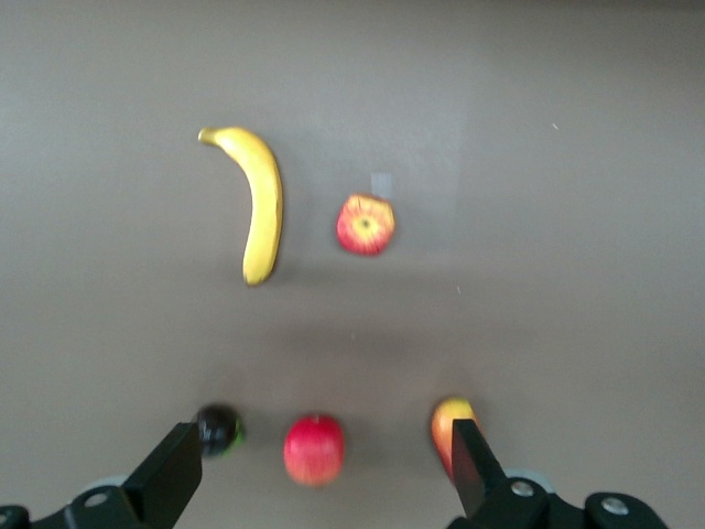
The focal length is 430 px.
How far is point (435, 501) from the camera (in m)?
0.590
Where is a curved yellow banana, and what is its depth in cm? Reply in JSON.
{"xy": [250, 153], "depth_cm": 48.9}
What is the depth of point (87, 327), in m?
0.555
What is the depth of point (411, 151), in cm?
50.8
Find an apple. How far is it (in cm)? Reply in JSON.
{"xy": [314, 443], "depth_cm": 51.6}
